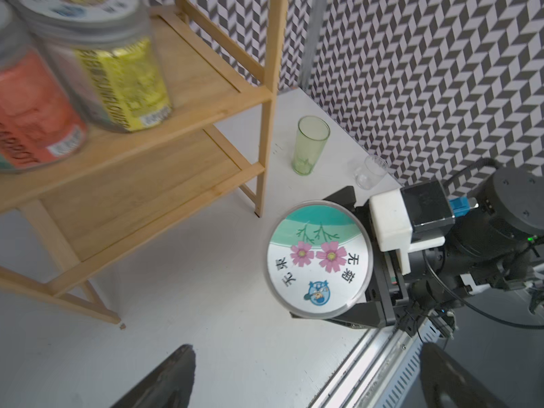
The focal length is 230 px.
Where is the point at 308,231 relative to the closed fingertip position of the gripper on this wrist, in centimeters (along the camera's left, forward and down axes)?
(-2.1, 9.2, -3.5)

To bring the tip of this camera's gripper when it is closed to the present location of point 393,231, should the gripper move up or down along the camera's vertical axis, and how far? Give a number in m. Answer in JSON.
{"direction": "up", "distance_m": 0.040}

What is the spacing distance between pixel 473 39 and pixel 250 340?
77.9 centimetres

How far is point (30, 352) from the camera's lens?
40.0 centimetres

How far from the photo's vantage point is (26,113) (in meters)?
0.193

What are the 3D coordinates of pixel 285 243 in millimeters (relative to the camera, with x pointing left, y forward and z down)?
(-12, 182, 31)

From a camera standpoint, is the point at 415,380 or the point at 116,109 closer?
the point at 116,109

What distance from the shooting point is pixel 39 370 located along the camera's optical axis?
0.389 m

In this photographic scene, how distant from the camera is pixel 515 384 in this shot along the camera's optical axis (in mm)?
439

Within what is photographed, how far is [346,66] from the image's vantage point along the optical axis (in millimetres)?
774

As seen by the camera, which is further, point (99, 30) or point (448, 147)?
point (448, 147)

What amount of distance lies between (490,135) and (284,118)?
22.54 inches

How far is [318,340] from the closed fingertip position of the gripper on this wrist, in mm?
429

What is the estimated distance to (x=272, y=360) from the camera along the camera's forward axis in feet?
1.401

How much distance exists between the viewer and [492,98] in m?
0.498

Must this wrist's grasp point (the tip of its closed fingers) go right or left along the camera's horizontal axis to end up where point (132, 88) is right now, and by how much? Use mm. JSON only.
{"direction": "left", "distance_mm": 138}

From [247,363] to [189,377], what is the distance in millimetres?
396

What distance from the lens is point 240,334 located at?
1.449 ft

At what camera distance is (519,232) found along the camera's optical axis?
0.160 metres

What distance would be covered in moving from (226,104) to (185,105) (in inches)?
1.91

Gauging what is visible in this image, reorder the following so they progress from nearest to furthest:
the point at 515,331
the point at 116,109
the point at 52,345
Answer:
the point at 116,109 < the point at 52,345 < the point at 515,331

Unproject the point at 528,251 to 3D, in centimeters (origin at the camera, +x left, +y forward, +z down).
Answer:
(-25.1, 19.5, 4.2)

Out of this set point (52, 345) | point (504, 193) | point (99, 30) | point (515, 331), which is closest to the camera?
point (504, 193)

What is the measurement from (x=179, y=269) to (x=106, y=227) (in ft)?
0.592

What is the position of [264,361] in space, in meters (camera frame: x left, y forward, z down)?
(0.013, 0.425, 0.284)

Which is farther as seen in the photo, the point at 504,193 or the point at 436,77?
the point at 436,77

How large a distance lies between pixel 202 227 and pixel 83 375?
0.978 ft
